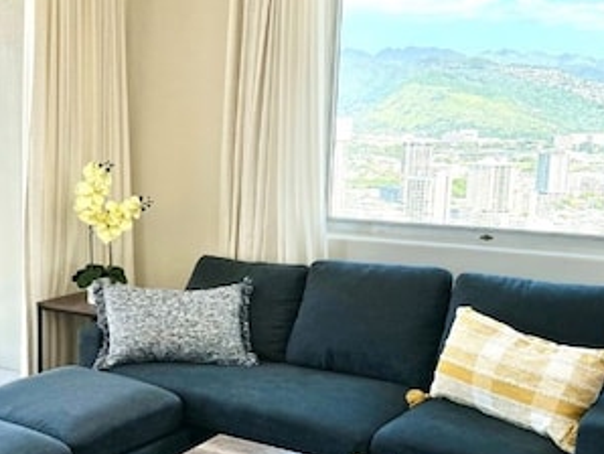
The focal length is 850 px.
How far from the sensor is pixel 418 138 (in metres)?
3.85

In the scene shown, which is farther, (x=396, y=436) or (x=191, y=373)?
(x=191, y=373)

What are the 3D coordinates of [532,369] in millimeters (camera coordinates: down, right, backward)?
(473, 741, -2907)

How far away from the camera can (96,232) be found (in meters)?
3.84

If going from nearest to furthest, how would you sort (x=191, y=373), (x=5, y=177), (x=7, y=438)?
(x=7, y=438), (x=191, y=373), (x=5, y=177)

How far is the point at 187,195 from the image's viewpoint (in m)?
4.26

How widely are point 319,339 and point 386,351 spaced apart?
28cm

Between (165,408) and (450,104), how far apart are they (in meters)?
1.78

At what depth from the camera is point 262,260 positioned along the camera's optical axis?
3.98 metres

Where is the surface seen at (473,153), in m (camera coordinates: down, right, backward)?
(-0.30, 0.70, -3.75)

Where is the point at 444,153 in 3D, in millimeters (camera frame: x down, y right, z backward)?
(-307, 593, -3799)

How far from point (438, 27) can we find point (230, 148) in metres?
1.04

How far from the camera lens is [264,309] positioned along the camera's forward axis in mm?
3694

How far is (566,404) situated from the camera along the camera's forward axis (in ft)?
9.21

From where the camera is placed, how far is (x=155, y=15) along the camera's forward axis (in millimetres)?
4277

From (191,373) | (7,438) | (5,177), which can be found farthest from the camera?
(5,177)

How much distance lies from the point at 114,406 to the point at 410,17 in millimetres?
2118

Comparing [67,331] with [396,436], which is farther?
[67,331]

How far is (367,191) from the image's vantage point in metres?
3.95

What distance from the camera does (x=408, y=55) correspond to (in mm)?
3874

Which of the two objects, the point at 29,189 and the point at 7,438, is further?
the point at 29,189

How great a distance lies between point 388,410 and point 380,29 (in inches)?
68.3

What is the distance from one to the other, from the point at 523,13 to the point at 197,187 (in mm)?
1634
